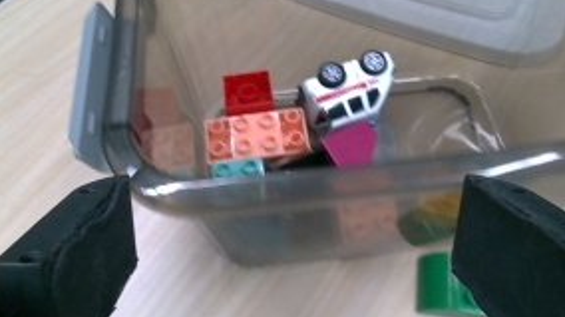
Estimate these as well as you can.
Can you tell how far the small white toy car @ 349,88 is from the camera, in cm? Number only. 26.4
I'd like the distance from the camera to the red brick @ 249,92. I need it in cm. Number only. 29.0
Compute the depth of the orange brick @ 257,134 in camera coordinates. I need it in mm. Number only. 273
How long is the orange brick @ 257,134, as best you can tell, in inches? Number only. 2.6
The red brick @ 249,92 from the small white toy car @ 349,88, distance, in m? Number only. 0.067
